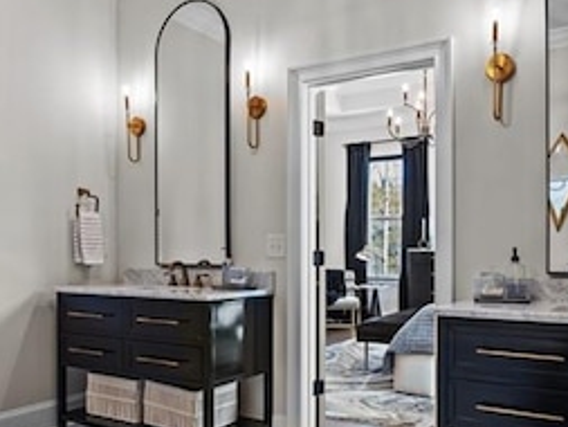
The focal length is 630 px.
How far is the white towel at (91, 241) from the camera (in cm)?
393.2
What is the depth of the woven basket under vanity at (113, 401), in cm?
347.9
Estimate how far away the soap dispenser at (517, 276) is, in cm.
278.2
